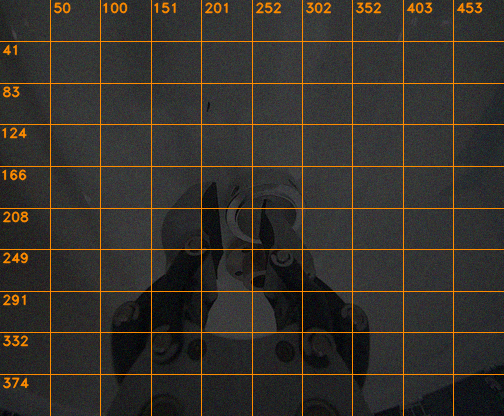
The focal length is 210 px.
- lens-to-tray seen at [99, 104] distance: 9.1 centimetres
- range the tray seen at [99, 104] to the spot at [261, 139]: 8.1 centimetres
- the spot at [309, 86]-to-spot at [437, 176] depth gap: 4.3 centimetres
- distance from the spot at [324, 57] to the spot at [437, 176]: 11.6 centimetres
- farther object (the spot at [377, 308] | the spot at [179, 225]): the spot at [377, 308]
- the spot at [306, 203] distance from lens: 14.3 centimetres
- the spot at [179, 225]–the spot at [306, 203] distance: 8.7 centimetres
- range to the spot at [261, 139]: 11.2 centimetres
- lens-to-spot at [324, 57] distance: 9.2 centimetres
